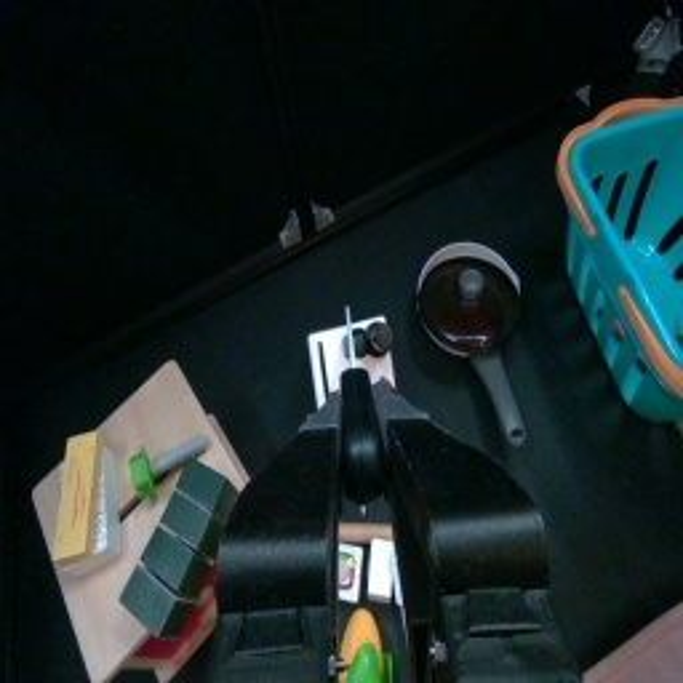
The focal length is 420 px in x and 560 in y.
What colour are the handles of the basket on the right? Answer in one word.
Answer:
Orange
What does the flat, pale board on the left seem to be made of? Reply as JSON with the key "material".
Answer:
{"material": "wood"}
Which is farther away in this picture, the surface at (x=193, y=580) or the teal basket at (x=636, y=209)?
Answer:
teal basket at (x=636, y=209)
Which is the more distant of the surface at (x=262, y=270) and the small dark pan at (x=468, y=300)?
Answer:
surface at (x=262, y=270)
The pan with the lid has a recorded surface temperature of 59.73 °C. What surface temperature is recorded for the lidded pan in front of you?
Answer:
59.73 °C
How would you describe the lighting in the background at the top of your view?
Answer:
Very dark and dim
